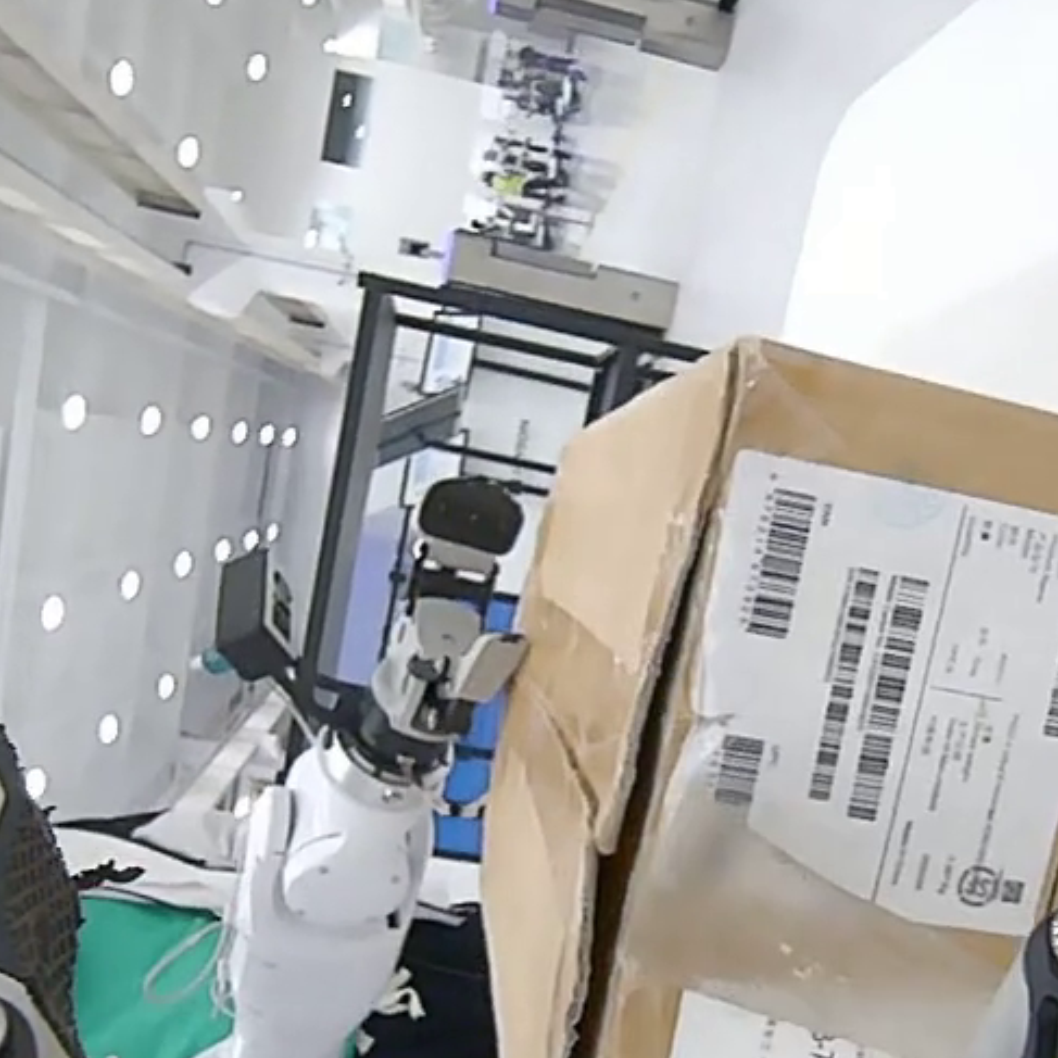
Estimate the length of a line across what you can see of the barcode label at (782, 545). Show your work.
Physical span ≈ 3.3 cm
Endpoints: (765, 637), (794, 490)
Span in the image = √((794 − 765)² + (637 − 490)²) = 150 px
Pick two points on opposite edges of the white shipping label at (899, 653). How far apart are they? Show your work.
Physical span ≈ 9.5 cm
Endpoints: (848, 889), (935, 490)
Span in the image = √((935 − 848)² + (889 − 490)²) = 408 px
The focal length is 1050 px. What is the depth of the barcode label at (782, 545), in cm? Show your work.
Depth = focal length × physical span / span in the image = 1050 × 3.3 / 150 = 23.1 cm
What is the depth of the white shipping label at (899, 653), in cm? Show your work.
Depth = focal length × physical span / span in the image = 1050 × 9.5 / 408 = 24.4 cm
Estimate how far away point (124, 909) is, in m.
1.151
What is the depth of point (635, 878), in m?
0.242
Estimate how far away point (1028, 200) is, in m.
0.428
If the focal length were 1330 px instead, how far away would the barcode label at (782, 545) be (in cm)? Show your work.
Depth = focal length × physical span / span in the image = 1330 × 3.3 / 150 = 29.3 cm
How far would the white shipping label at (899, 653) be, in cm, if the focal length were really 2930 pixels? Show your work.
Depth = focal length × physical span / span in the image = 2930 × 9.5 / 408 = 68.2 cm
